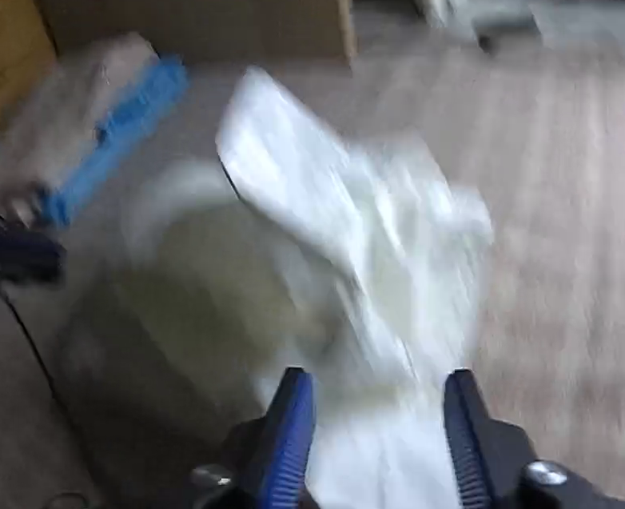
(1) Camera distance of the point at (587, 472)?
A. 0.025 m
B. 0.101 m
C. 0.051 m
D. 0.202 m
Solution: D. 0.202 m
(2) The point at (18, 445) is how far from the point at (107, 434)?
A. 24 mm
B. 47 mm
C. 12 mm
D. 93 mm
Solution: D. 93 mm
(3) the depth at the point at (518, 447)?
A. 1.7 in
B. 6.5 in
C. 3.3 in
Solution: C. 3.3 in
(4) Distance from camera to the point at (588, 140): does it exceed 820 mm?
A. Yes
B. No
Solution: B. No
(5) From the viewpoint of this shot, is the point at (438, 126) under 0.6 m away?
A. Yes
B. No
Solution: A. Yes
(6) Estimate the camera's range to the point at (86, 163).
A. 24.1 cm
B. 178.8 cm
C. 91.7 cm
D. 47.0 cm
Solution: D. 47.0 cm
